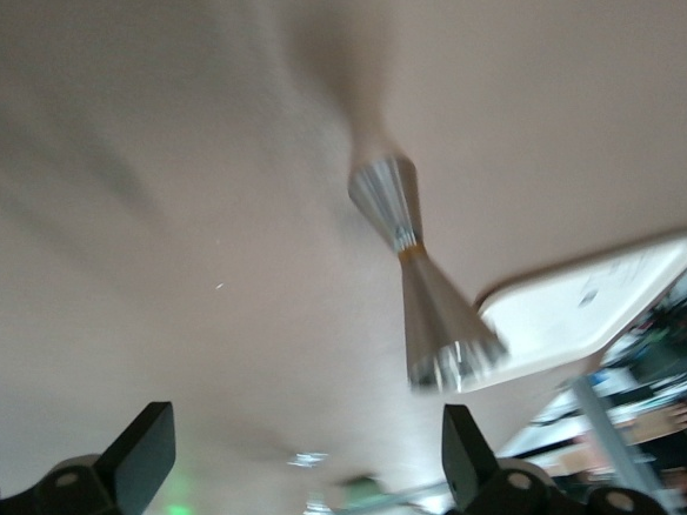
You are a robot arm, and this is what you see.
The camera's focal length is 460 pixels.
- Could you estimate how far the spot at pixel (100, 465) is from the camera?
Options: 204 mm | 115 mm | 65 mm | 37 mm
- 115 mm
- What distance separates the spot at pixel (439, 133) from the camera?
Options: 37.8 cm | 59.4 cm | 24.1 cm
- 24.1 cm
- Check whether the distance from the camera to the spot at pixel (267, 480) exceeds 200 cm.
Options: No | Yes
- No
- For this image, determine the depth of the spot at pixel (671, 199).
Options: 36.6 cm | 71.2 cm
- 36.6 cm
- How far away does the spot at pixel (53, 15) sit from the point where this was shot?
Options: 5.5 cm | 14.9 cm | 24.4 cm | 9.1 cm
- 14.9 cm
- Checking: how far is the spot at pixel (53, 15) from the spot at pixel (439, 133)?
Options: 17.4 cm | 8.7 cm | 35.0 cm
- 17.4 cm
